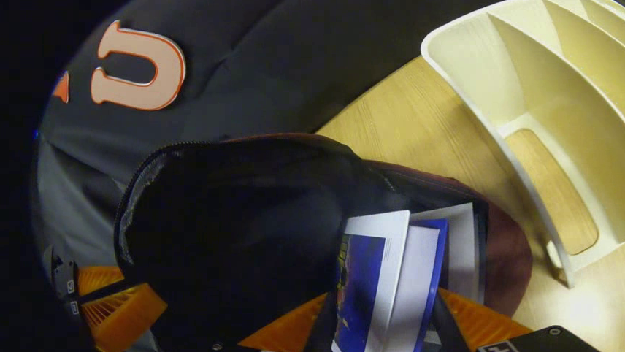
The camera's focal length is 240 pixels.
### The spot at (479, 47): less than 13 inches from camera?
Yes.

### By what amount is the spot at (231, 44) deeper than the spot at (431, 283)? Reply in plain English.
With the spot at (431, 283) set to zero depth, the spot at (231, 44) sits at 8.9 inches.

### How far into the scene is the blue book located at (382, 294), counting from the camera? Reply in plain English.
The distance from the camera to the blue book located at (382, 294) is 4.2 inches.

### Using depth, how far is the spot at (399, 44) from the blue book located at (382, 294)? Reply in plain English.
Between the spot at (399, 44) and the blue book located at (382, 294), the distance is 18.2 inches.

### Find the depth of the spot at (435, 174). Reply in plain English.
Looking through the camera, the spot at (435, 174) is about 12.1 inches away.

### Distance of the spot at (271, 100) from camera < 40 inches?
Yes.

